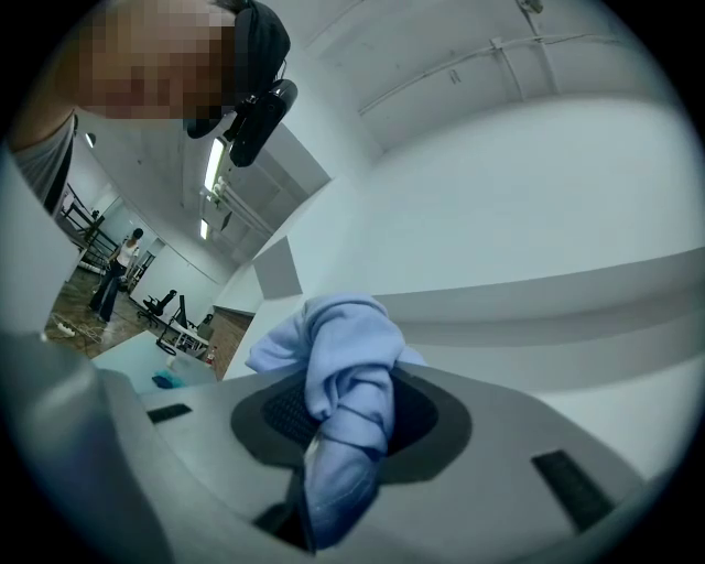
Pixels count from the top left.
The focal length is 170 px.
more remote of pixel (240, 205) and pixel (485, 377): Pixel (240, 205)
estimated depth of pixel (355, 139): 1.068 meters
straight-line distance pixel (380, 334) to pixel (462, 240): 0.311 meters
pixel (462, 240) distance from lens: 0.295 meters
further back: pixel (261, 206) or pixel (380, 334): Pixel (261, 206)
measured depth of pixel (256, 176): 2.090 meters
